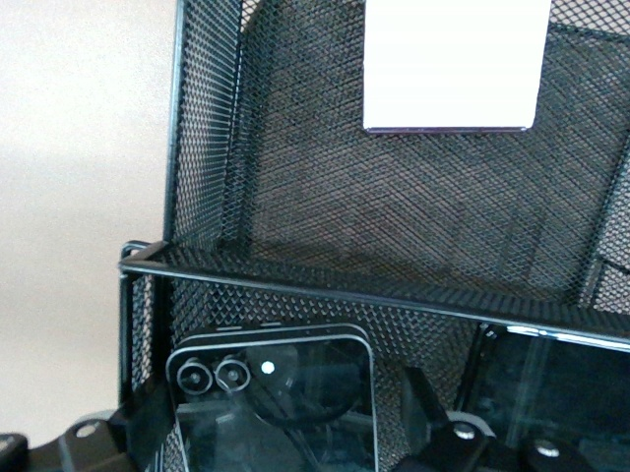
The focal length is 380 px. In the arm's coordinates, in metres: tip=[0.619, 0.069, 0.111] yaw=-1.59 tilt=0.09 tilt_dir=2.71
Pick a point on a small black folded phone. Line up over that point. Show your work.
Small black folded phone: at (277, 402)
Where the gripper would land: (292, 376)
Error right in the image ≈ -0.003 m
Error up in the image ≈ 0.005 m, ignoring height (the point only appears below the landing spot because of the viewpoint)
Image right, in the arm's axes = (cos(yaw), sin(yaw)) = (cos(-1.59), sin(-1.59)) = (-0.019, -1.000)
Image up, in the arm's axes = (-sin(yaw), cos(yaw)) = (1.000, -0.019)
Move = error right × image right + error up × image up = -0.003 × (-0.019, -1.000) + 0.005 × (1.000, -0.019) = (0.005, 0.003) m
Goal = tip + move = (0.619, 0.069) + (0.005, 0.003) = (0.624, 0.072) m
Distance to move = √(0.005² + 0.003²) = 0.006 m
Lined up to begin with (within 0.02 m)? 0.006 < 0.02, so yes
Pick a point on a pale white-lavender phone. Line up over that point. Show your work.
Pale white-lavender phone: at (453, 65)
Where the gripper would land: (292, 376)
Error right in the image ≈ 0.070 m
Error up in the image ≈ 0.130 m
Image right, in the arm's axes = (cos(yaw), sin(yaw)) = (cos(-1.59), sin(-1.59)) = (-0.019, -1.000)
Image up, in the arm's axes = (-sin(yaw), cos(yaw)) = (1.000, -0.019)
Move = error right × image right + error up × image up = 0.070 × (-0.019, -1.000) + 0.130 × (1.000, -0.019) = (0.129, -0.072) m
Goal = tip + move = (0.619, 0.069) + (0.129, -0.072) = (0.748, -0.003) m
Distance to move = √(0.129² + (-0.072)²) = 0.148 m
Lined up to begin with (within 0.02 m)? 0.148 ≥ 0.02, so no
